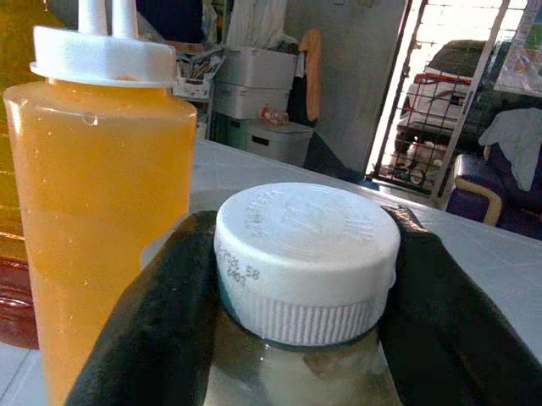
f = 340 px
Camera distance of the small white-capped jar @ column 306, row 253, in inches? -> ~2.3 inches
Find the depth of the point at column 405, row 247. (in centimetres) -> ~6.9 centimetres
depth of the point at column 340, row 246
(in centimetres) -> ~6.1 centimetres
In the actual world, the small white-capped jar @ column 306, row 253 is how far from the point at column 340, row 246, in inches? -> ~0.3 inches
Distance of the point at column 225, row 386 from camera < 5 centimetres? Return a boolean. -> False
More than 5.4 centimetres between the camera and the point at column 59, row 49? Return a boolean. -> True
